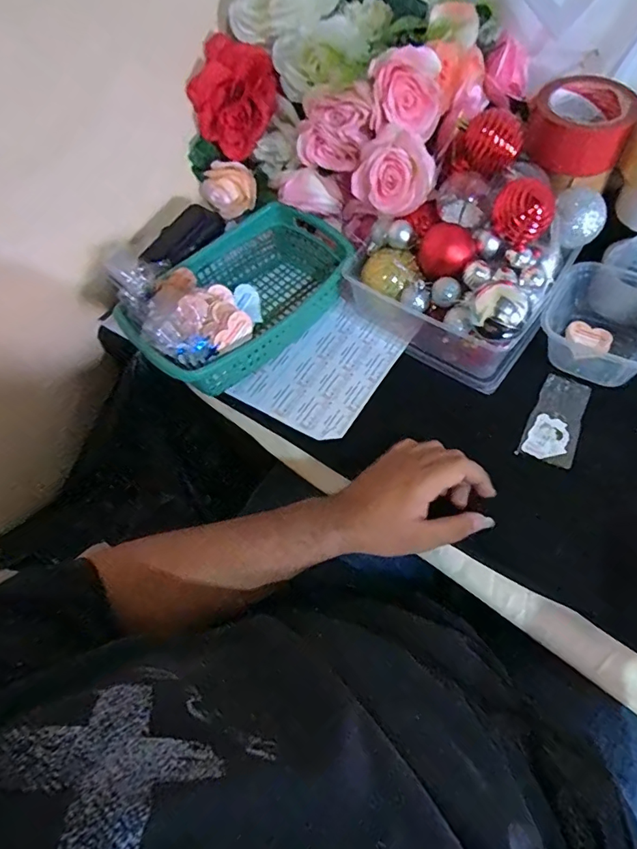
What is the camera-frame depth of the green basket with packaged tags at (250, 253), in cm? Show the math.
Edge pixels: (150, 362), (341, 233)
Real size across the view: about 26.0 cm
Apparent size = sqrt((341 - 150)^2 + (362 - 233)^2) = 230 px
Focal length: about 490 px
Distance = focal length * real size / apparent size = 490 * 26.0 / 230 = 55.4 cm
